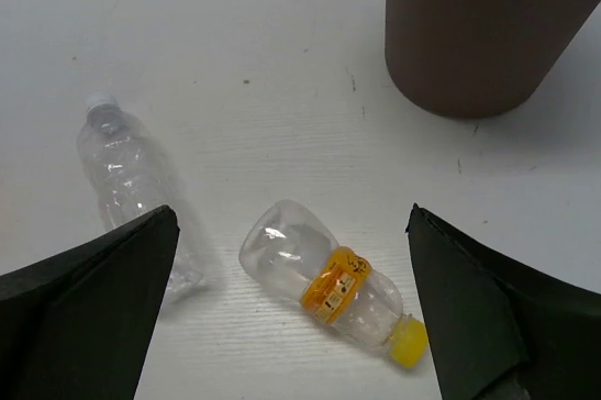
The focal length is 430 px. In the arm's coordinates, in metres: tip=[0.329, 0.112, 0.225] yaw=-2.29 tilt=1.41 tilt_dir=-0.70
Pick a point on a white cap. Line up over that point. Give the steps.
White cap: at (101, 98)
Spot straight below the gripper: (325, 318)
Error right in the image ≈ -0.237 m
Error up in the image ≈ 0.233 m
Image right, in the arm's axes = (cos(yaw), sin(yaw)) = (cos(-2.29), sin(-2.29)) = (-0.659, -0.752)
Image up, in the arm's axes = (-sin(yaw), cos(yaw)) = (0.752, -0.659)
Move = error right · image right + error up · image up = -0.237 · (-0.659, -0.752) + 0.233 · (0.752, -0.659) = (0.331, 0.025) m
New position = tip + move = (0.329, 0.112) + (0.331, 0.025) = (0.660, 0.137) m
Length of the move = √(0.331² + 0.025²) = 0.332 m
Lined up before the move (within 0.02 m)? 0.332 ≥ 0.02, so no
